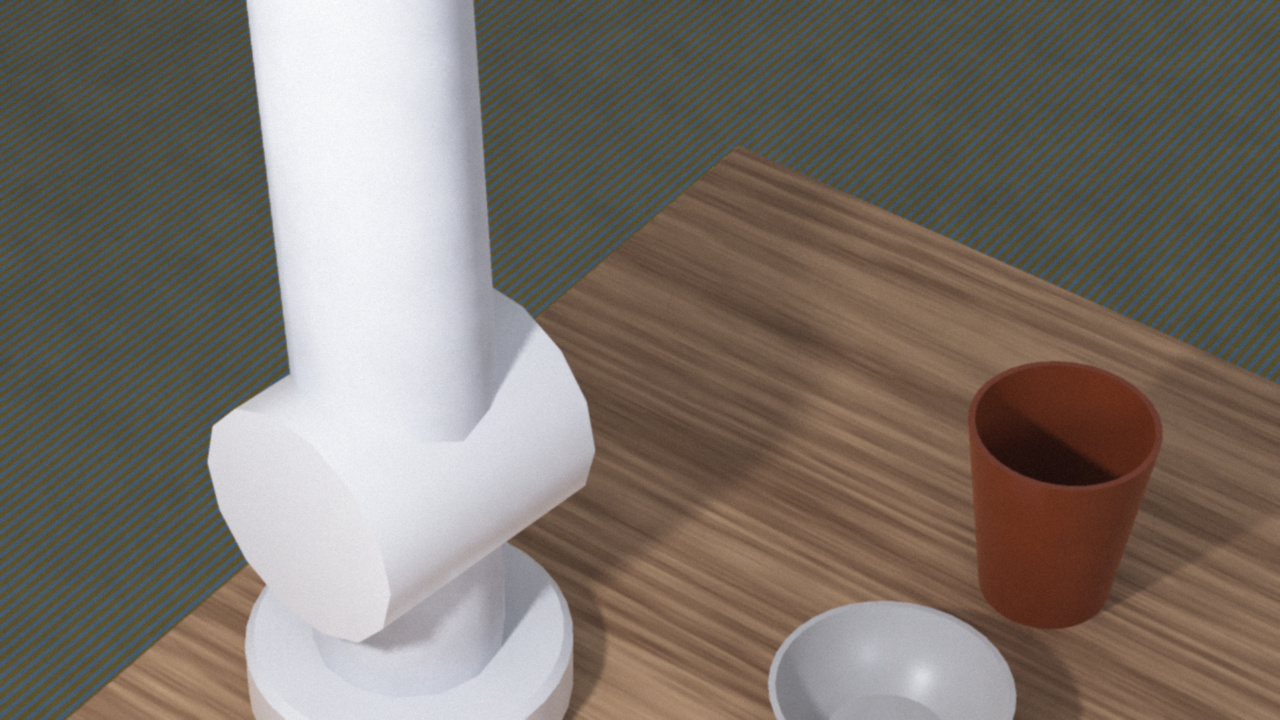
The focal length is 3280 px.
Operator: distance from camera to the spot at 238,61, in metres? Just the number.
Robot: 3.32
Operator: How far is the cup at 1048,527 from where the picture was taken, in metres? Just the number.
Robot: 1.41
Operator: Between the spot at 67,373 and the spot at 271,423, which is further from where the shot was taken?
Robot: spot at 67,373
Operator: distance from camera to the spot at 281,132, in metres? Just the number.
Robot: 1.21
